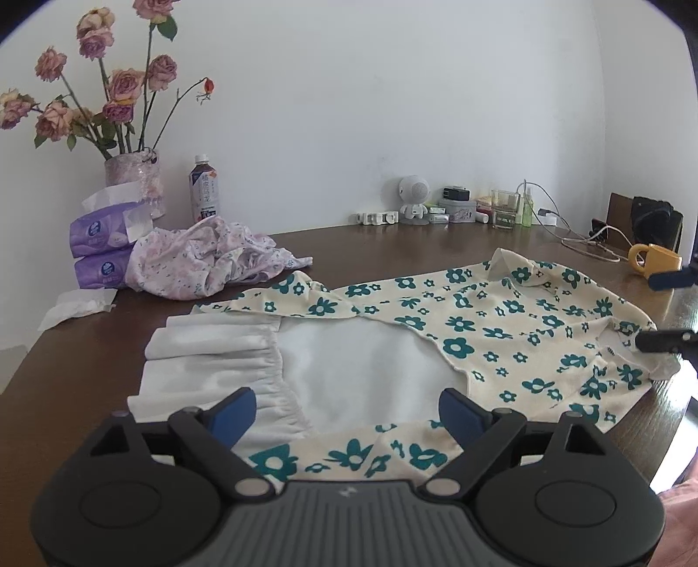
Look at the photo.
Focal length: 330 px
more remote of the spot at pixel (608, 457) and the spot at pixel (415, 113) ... The spot at pixel (415, 113)
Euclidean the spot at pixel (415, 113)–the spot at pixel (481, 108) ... 26.8 cm
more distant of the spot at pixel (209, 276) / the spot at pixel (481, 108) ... The spot at pixel (481, 108)
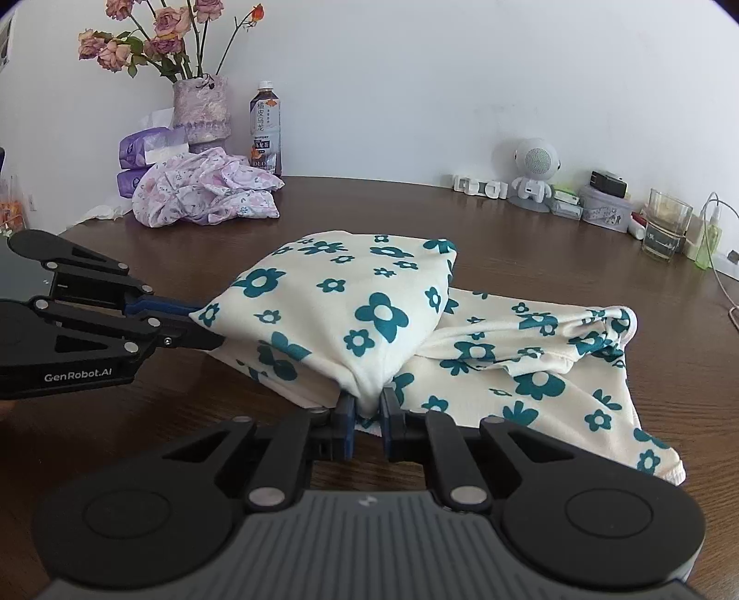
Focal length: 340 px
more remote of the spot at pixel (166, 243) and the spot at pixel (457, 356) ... The spot at pixel (166, 243)
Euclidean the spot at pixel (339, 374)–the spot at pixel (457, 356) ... 9.1 cm
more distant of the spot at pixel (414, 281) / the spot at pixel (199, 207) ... The spot at pixel (199, 207)
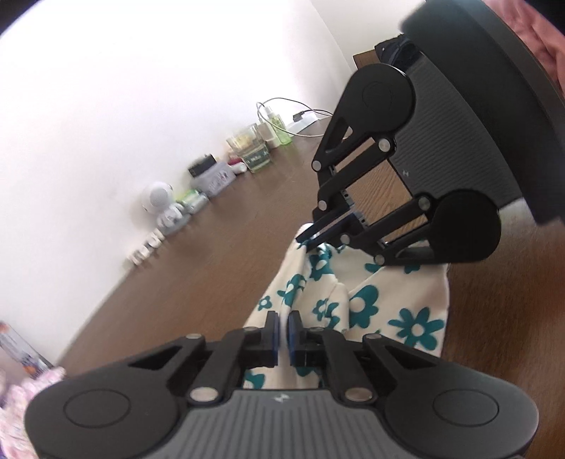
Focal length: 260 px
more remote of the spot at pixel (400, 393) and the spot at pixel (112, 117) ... The spot at pixel (112, 117)
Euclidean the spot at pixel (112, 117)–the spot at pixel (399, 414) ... 77.1 cm
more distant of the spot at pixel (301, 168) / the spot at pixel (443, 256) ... The spot at pixel (301, 168)
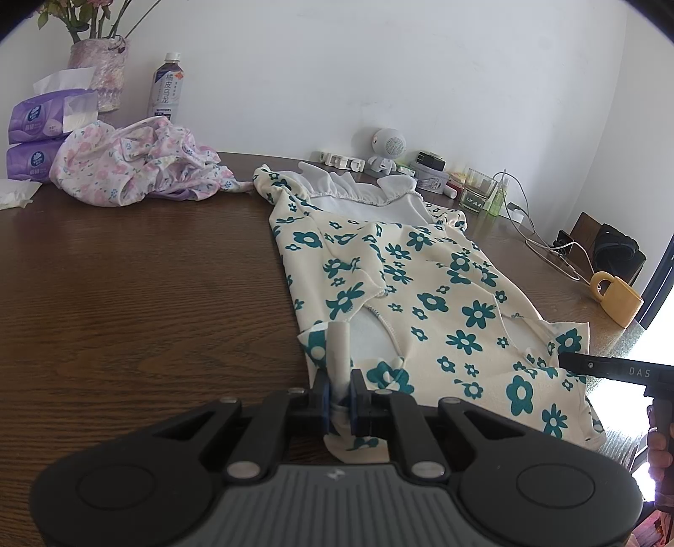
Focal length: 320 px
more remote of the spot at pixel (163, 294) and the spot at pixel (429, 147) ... The spot at pixel (429, 147)
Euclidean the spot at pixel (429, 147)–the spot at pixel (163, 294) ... 84.0 cm
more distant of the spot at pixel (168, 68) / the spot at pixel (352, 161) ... The spot at pixel (352, 161)
